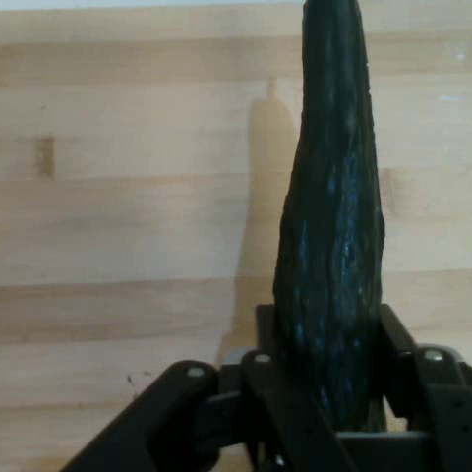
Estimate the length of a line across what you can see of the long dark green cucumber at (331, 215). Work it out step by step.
Real span ~ 2.7 cm
Edge pixels: (282, 216), (381, 215)
Apparent span = sqrt((381 - 282)**2 + (216 - 215)**2) = 99 px
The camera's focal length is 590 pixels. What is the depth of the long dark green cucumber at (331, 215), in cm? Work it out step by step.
Depth = focal length * real span / apparent span = 590 * 2.7 / 99 = 16.1 cm
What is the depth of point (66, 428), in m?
0.234
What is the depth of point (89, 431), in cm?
23.4
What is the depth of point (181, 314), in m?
0.250
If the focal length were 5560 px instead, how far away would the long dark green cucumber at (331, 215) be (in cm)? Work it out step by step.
Depth = focal length * real span / apparent span = 5560 * 2.7 / 99 = 151.6 cm
